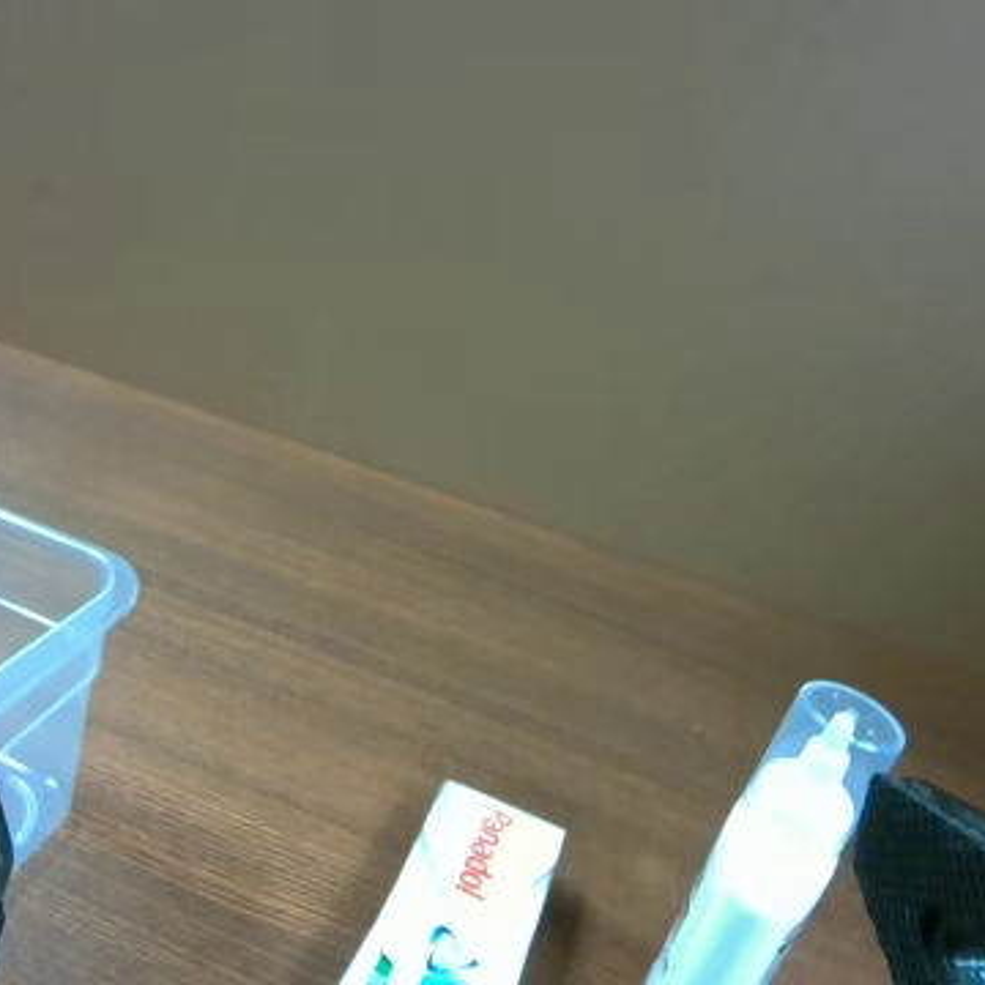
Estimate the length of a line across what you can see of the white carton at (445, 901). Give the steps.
Physical size: about 4.6 cm
Endpoints: (399, 882), (529, 938)
Size in the image = sqrt((529 - 399)^2 + (938 - 882)^2) = 142 px
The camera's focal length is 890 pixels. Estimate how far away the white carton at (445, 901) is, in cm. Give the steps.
Depth = focal length * physical size / size in the image = 890 * 4.6 / 142 = 28.8 cm
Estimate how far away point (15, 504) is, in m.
0.491
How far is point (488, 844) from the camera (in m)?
0.322
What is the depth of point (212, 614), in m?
0.447
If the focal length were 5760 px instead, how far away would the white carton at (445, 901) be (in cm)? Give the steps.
Depth = focal length * physical size / size in the image = 5760 * 4.6 / 142 = 186.6 cm
